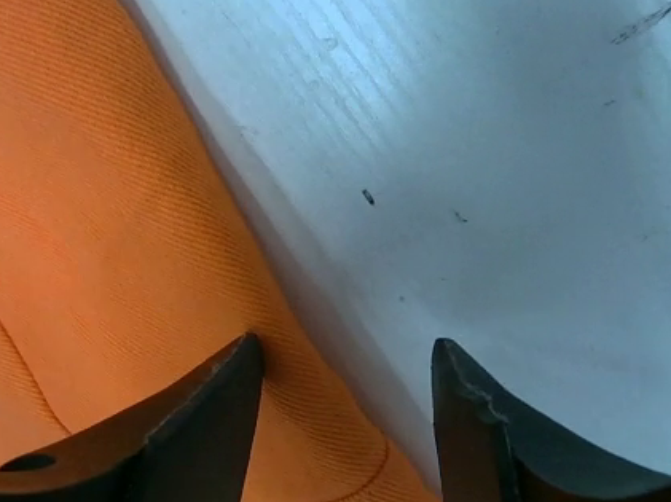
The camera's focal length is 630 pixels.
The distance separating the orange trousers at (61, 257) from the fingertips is 7.6cm.
